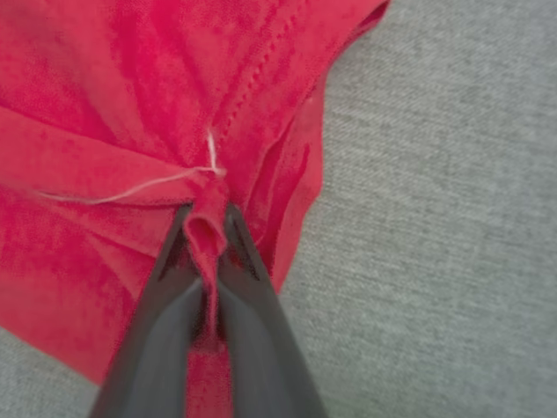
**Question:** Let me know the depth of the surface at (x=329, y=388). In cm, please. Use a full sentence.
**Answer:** From the viewpoint of this photo, the surface at (x=329, y=388) is 11.8 centimeters away.

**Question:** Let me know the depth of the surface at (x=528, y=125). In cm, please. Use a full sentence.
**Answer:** From the viewpoint of this photo, the surface at (x=528, y=125) is 11.8 centimeters away.

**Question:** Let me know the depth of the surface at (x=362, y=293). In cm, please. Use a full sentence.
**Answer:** From the viewpoint of this photo, the surface at (x=362, y=293) is 11.7 centimeters away.

